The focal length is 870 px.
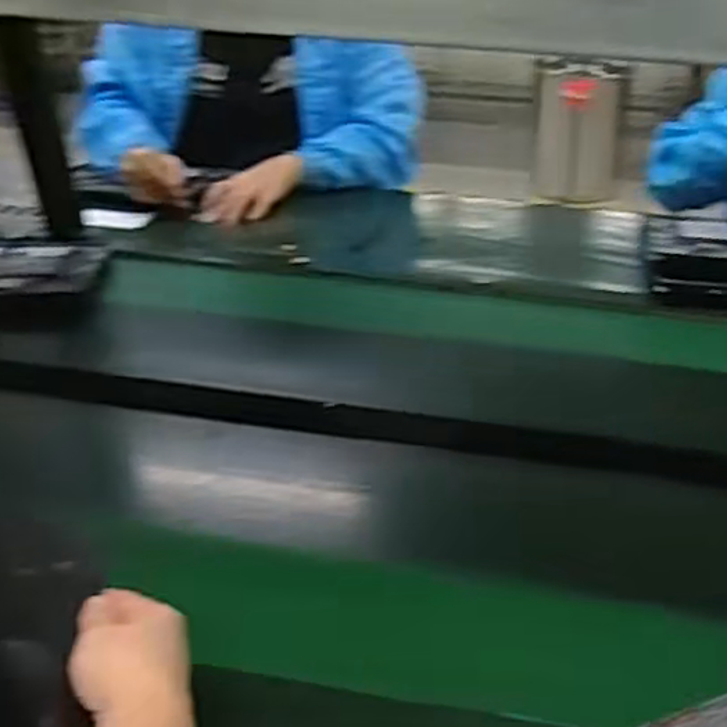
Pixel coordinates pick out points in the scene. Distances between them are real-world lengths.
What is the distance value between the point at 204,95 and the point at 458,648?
1183 mm

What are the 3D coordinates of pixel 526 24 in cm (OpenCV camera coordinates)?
(6.8, -13.4, 35.7)

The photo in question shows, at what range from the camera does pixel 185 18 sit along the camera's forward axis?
38.8 centimetres

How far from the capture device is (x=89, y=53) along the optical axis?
1.563 m

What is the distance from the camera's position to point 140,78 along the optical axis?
1.553 metres

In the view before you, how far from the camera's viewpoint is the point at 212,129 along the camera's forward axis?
159.9cm

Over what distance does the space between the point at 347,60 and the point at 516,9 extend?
121.8cm

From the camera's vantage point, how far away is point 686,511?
25.53 inches

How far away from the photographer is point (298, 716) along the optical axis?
602mm

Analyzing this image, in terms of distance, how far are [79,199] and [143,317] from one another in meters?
0.200

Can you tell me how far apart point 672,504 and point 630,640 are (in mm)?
112

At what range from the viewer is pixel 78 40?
1555 mm

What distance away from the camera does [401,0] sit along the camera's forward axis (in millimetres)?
359

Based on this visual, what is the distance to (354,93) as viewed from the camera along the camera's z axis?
1543 millimetres

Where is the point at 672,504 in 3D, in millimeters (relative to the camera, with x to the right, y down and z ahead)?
(247, 113, 655)

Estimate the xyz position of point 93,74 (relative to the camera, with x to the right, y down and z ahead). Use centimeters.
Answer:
(-42.9, -46.6, 155.7)
